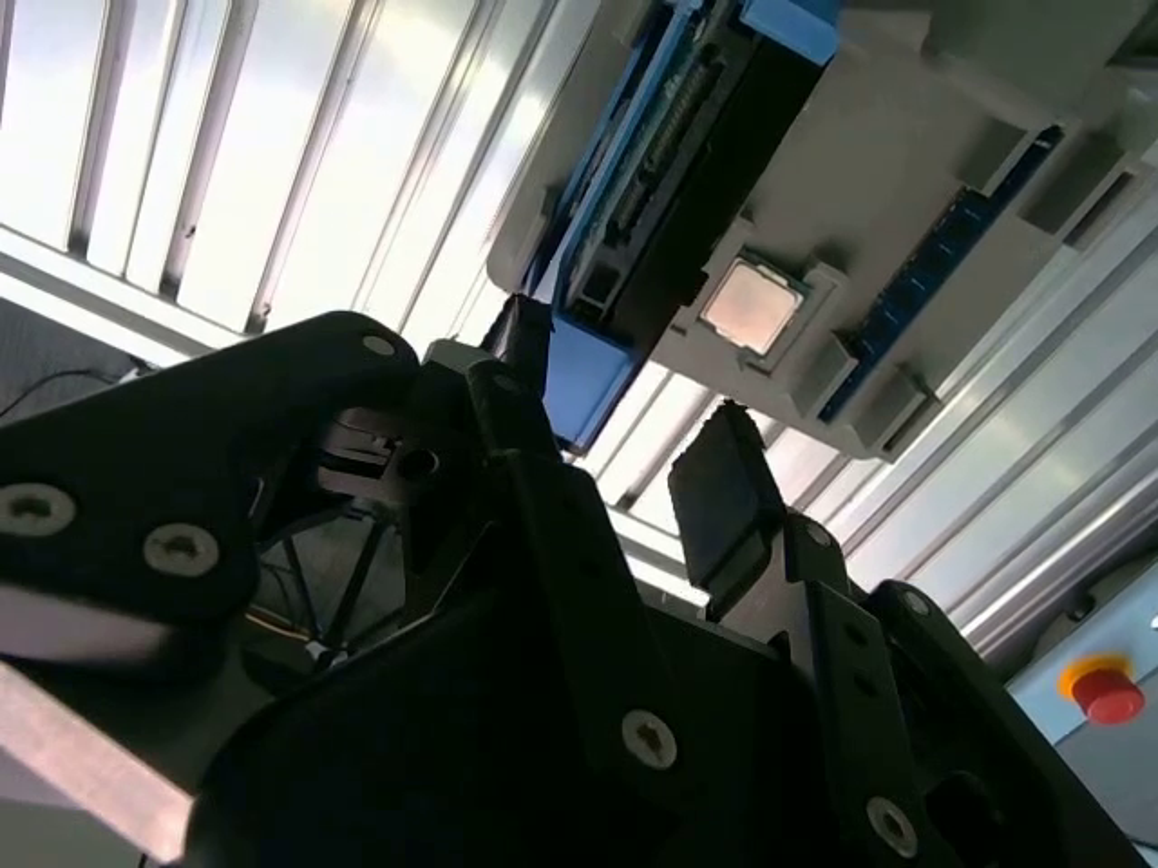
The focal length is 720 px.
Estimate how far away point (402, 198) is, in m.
0.299
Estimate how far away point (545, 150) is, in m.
0.278
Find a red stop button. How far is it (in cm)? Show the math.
Position in the image: (1111, 700)
Endpoints: (1083, 713), (1132, 680)
Size in the image = √((1132 - 1083)² + (713 - 680)²) = 59 px
Real size ≈ 2.9 cm
Depth = focal length · real size / size in the image = 720 · 2.9 / 59 = 35.4 cm
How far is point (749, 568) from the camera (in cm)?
11.9
